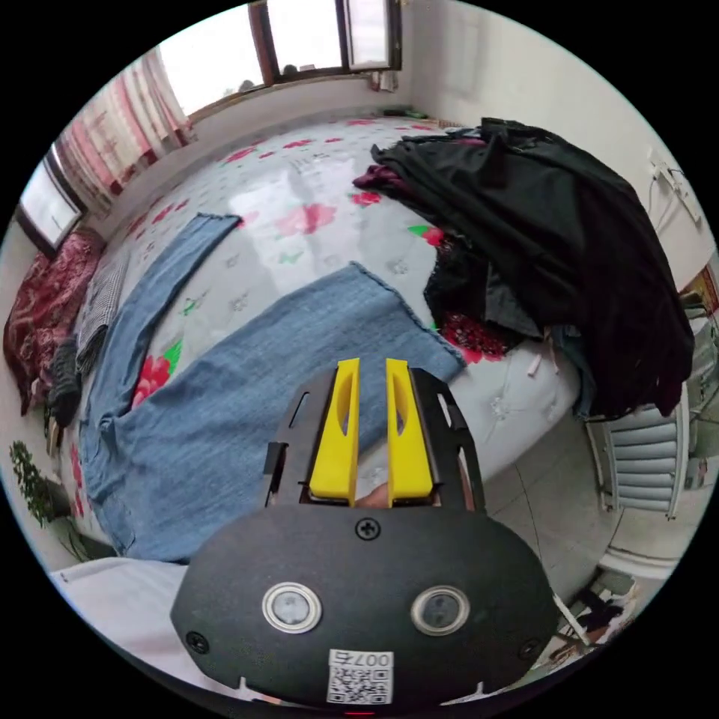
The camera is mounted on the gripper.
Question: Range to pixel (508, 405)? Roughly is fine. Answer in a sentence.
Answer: Along the camera's viewing axis, pixel (508, 405) is 0.27 m out.

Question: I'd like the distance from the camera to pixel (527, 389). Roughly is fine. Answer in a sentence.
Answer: Pixel (527, 389) has a depth from the camera of 0.27 m.

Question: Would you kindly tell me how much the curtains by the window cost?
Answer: I'm sorry, but the price of the curtains can't be told from a photo.

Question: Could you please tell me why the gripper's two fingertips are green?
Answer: They're actually yellow, sorry.

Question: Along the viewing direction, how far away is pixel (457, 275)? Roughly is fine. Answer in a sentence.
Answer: From the viewpoint of this photo, pixel (457, 275) is 0.32 m away.

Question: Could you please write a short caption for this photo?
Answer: A robotic gripper faces a floral-covered bed with clothes spread across it in a bright room.

